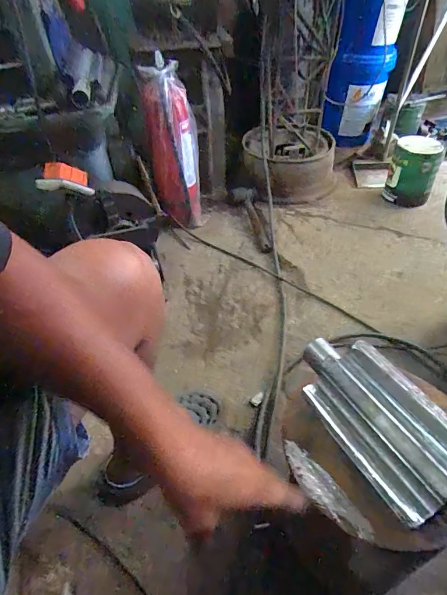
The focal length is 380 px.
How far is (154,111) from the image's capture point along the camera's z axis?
1152 millimetres

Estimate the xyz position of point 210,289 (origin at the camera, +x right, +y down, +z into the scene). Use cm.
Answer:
(-4.0, -2.6, 116.8)

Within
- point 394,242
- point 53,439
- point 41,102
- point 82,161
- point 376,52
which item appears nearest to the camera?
point 53,439

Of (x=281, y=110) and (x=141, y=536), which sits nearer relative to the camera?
(x=141, y=536)

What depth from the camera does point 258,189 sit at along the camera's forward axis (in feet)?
5.066

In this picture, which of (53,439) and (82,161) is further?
(82,161)

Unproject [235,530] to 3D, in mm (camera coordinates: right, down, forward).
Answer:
(22, 428, 695)

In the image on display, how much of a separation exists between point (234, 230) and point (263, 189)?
26.1cm

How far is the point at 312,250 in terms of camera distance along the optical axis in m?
1.294

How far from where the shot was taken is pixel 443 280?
1.152m

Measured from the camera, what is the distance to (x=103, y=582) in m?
0.633

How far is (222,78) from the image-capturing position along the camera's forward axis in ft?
4.946

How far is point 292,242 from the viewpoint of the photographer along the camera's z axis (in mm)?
1330

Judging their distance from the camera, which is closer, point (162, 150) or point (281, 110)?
point (162, 150)

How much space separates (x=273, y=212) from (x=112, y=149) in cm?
61.9

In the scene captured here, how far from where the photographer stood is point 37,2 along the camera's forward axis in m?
0.898

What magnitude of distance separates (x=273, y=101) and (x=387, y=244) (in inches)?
30.80

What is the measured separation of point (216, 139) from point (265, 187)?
284 millimetres

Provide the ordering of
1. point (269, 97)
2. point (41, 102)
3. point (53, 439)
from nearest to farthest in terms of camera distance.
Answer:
point (53, 439)
point (41, 102)
point (269, 97)

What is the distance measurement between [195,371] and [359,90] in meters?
1.612

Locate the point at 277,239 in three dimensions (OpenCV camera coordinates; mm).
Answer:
(192, -209, 1354)

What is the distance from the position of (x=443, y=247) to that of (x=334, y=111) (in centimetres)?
104.1

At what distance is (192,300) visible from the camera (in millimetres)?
1136
